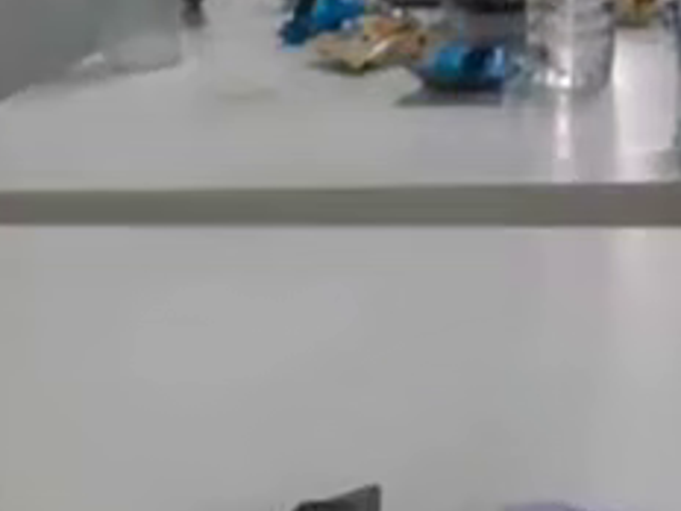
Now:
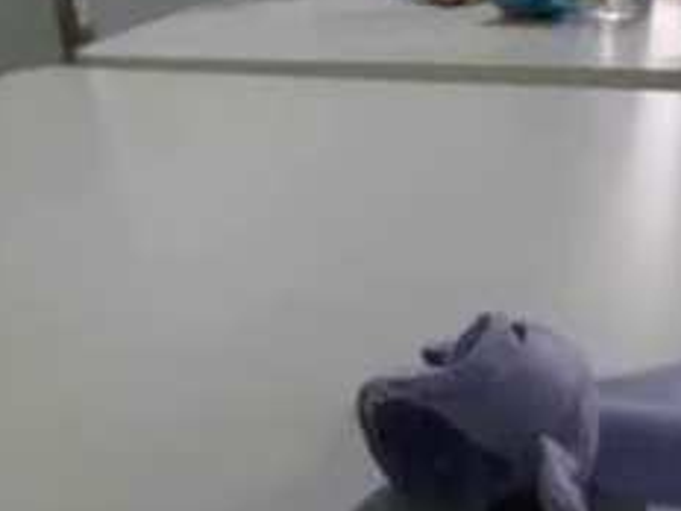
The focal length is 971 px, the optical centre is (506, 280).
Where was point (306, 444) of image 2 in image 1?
out of view
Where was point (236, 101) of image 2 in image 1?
[37, 279]
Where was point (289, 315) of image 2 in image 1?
out of view
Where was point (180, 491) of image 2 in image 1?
out of view
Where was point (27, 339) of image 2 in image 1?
out of view
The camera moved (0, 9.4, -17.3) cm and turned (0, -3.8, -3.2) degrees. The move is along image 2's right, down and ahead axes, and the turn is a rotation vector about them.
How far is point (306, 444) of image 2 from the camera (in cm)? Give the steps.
Match in image 1: out of view, so can't triangulate
Estimated depth: about 26.8 cm
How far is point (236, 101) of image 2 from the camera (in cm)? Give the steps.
Match in image 1: (37, 279)
Lens distortion: small
Corrected for the turn = (37, 279) rotated by (0, 3.8, 3.2) degrees = (115, 255)
Parallax in y = 255 - 101 = 154 px
Pixels from centre = 255 - 280 = -25 px
Depth = (focal length * move down - pixels from centre * move ahead) / parallax = (971 * 9.4 - (-25) * (-17.3)) / 154 = (9127.4 - 432.5) / 154 = 8694.9 / 154 = 56.5 cm
